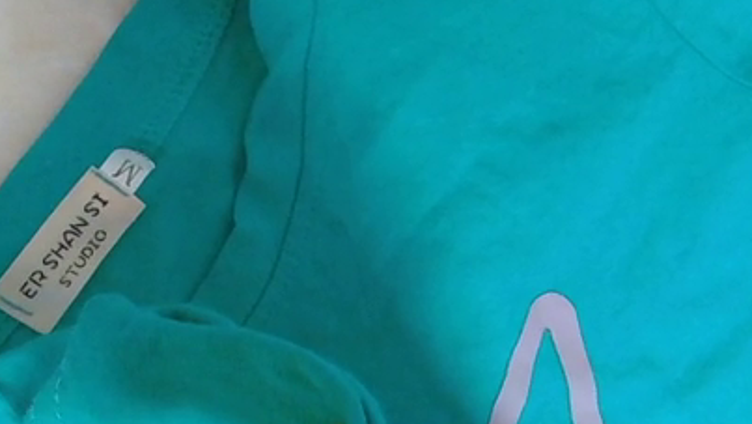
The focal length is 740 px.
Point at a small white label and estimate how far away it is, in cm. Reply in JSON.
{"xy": [77, 236], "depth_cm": 17.7}
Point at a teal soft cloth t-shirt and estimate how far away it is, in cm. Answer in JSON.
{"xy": [484, 118], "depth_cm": 22.7}
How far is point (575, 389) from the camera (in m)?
0.252
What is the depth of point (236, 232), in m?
0.193
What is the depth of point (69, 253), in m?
0.176
